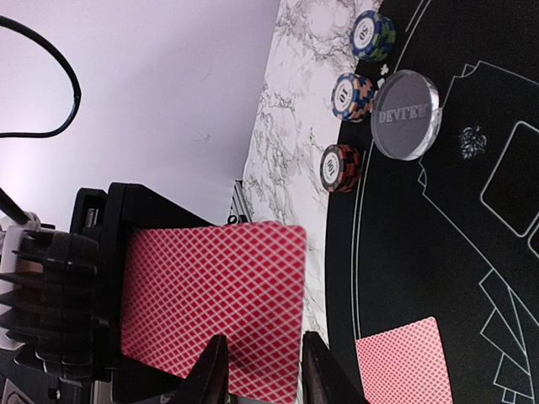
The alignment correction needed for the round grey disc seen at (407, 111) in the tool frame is 0.091 m right and 0.067 m up.
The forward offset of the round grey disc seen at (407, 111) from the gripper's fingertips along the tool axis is 0.109 m.
